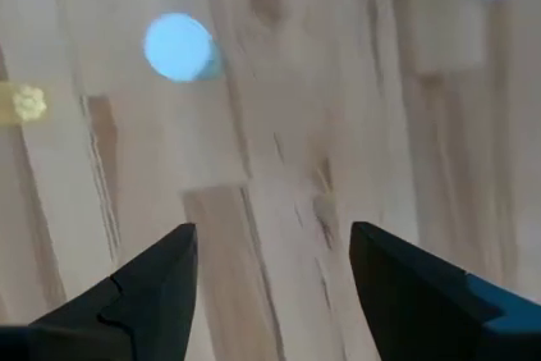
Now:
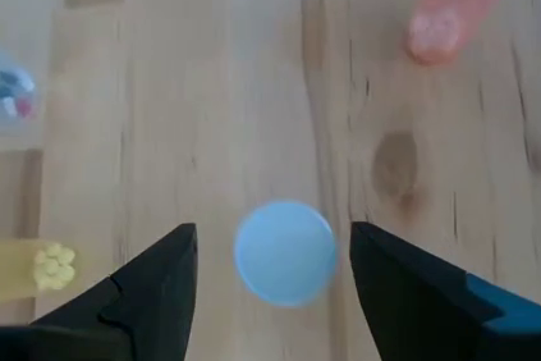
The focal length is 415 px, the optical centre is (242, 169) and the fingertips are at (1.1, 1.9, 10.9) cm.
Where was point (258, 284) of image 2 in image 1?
[167, 68]
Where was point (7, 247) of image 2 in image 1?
out of view
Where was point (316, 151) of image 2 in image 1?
out of view
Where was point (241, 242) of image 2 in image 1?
[152, 44]
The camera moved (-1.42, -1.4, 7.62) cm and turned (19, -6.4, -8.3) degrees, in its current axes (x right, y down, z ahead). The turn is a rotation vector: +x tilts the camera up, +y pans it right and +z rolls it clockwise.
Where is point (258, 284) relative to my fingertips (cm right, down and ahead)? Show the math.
Same point in image 1: (167, 68)
Lens distortion: small
With the camera's turn undone = (167, 68) rotated by (-19, 6.4, 8.3) degrees = (221, 202)
Disparity in y = 202 − 284 = -82 px
Pixels from centre = 202 − 169 = 33 px
Depth = (focal length × move down − pixels from centre × move ahead) / disparity = (415 × (-1.4) − 33 × 7.62) / (-82) = (-581 − 251.46) / (-82) = -832.46 / (-82) = 10.2 cm
Right of the camera = (x − centre x) × depth / focal length = (258 − 242) × 10.2 / 415 = 0.4 cm
Down from the camera = (y − centre y) × depth / focal length = (284 − 169) × 10.2 / 415 = 2.8 cm
Offset = (right, down, depth) − fingertips = (0.4, 2.8, 10.2) − (1.1, 1.9, 10.9) = (-0.7, 0.9, -0.7) cm
Between the fingers? yes
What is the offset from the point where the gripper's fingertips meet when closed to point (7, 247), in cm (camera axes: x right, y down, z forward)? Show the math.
Same point in image 1: out of view, so can't triangulate
Depth ≈ 14.9 cm
Right of the camera = (x − centre x) × depth / focal length = (7 − 242) × 14.9 / 415 = -8.4 cm
Down from the camera = (y − centre y) × depth / focal length = (247 − 169) × 14.9 / 415 = 2.8 cm
Offset = (right, down, depth) − fingertips = (-8.4, 2.8, 14.9) − (1.1, 1.9, 10.9) = (-9.5, 0.9, 4.0) cm
Between the fingers? no
